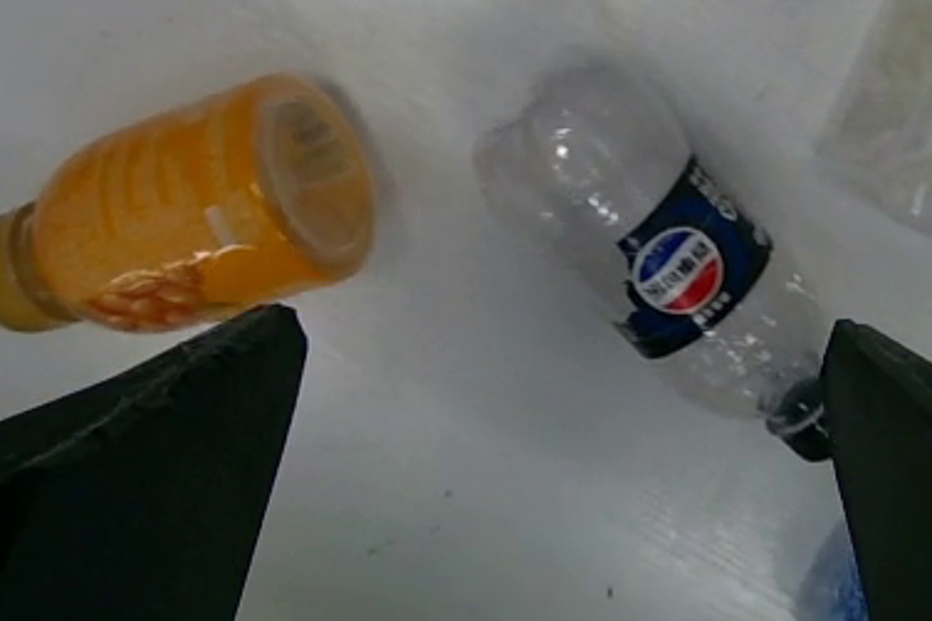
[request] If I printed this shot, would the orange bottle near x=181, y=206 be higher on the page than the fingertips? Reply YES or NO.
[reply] YES.
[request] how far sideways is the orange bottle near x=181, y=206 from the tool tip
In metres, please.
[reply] 0.106 m to the left or so.
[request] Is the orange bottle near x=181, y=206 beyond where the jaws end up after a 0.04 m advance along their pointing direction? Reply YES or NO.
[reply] YES
